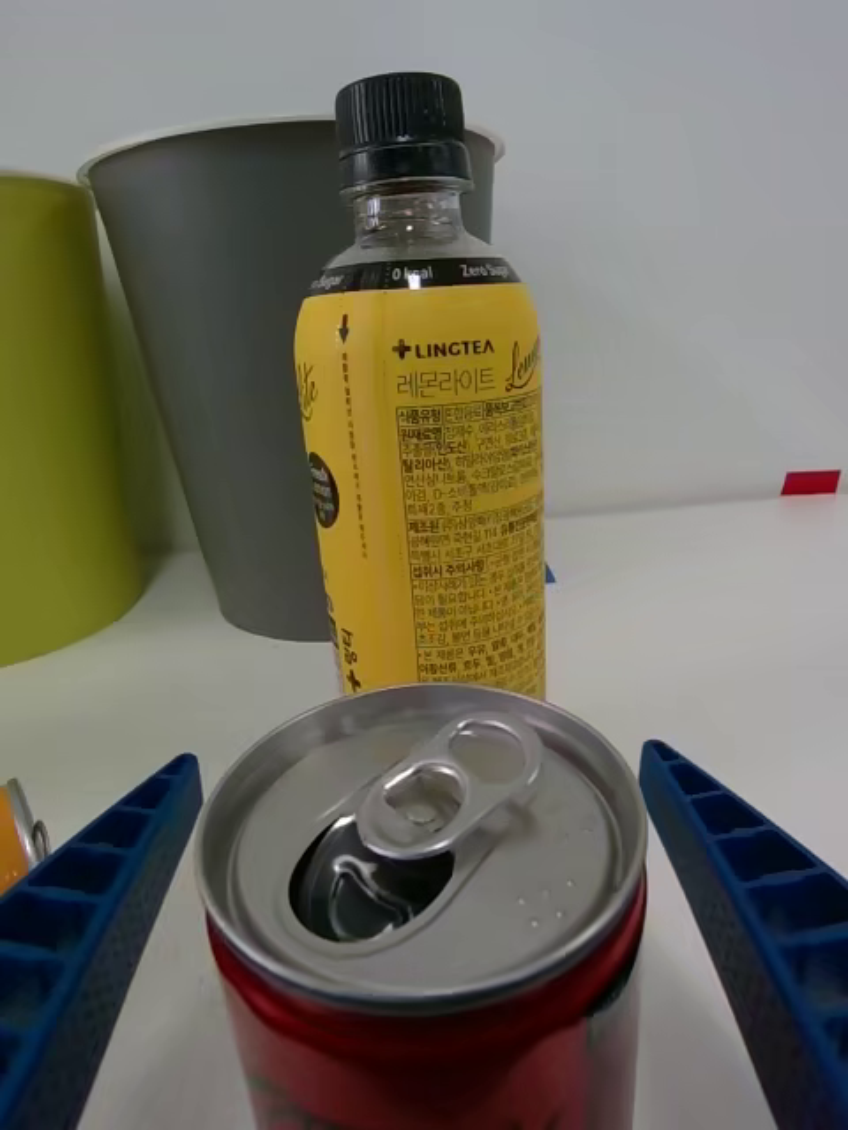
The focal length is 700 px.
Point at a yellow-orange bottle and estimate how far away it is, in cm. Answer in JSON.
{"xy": [419, 375], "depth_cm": 15.0}
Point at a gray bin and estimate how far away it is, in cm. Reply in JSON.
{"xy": [216, 256], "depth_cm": 27.6}
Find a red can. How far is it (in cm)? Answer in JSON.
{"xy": [398, 908], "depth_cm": 7.2}
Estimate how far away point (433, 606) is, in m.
0.170
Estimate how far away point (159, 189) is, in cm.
26.9
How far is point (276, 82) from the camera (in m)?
0.398
